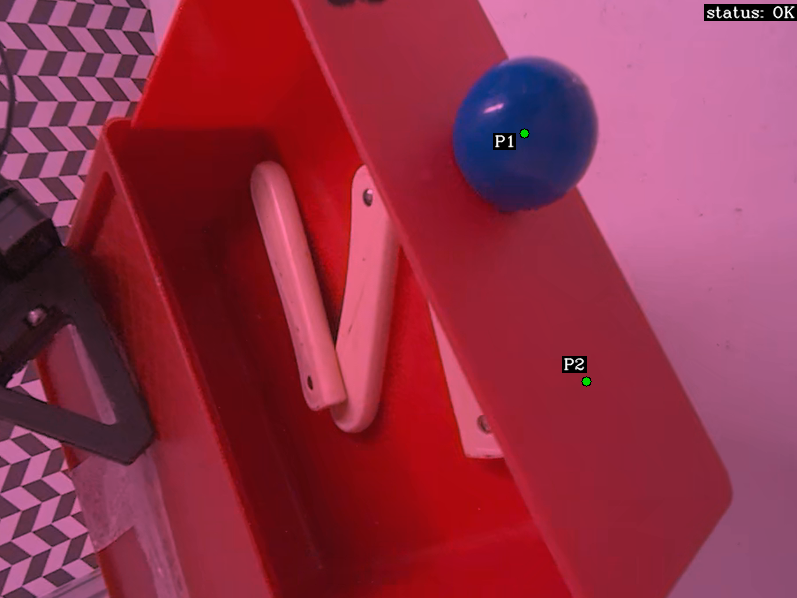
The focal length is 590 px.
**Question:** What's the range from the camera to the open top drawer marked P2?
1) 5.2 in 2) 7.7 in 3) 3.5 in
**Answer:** 1)

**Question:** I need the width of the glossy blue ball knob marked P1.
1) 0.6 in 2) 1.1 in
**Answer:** 2)

